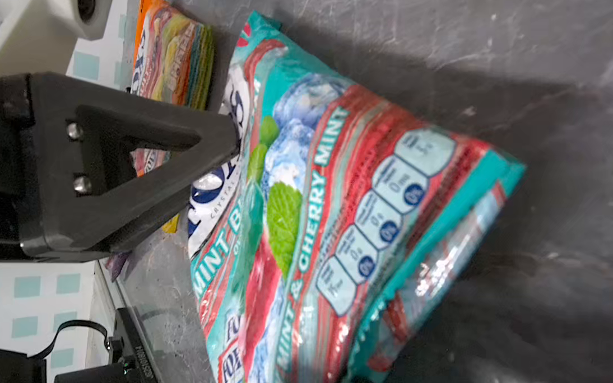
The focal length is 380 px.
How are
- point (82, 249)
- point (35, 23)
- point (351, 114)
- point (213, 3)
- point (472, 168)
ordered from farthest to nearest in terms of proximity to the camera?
point (213, 3), point (35, 23), point (82, 249), point (351, 114), point (472, 168)

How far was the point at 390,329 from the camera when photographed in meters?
0.09

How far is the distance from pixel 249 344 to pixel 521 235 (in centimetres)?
8.6

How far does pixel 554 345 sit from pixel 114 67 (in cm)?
59.2

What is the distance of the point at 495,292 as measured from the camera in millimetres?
94

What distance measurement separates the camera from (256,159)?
13.5 centimetres

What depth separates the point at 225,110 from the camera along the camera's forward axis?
184 millimetres

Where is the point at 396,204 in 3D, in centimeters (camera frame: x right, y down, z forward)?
(2.0, 0.3, 8.3)

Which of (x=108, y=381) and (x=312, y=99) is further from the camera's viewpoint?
(x=108, y=381)

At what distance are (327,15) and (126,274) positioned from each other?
0.36m

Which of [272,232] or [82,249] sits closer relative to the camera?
[272,232]

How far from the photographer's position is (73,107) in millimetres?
153

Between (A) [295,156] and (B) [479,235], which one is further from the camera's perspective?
(A) [295,156]

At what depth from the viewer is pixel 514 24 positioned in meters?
0.09

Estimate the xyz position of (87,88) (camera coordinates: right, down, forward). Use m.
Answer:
(-0.091, -0.040, 0.157)

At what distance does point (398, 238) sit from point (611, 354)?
47 millimetres

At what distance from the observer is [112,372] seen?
0.31 metres

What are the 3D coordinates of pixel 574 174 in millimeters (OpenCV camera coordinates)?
(58, -3, 82)

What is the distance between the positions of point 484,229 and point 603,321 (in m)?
0.03

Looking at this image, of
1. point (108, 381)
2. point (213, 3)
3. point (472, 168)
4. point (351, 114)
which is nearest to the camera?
point (472, 168)

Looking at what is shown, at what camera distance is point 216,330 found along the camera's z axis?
14.8 cm

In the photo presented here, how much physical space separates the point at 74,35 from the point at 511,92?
21.1 centimetres

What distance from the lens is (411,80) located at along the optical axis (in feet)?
0.39
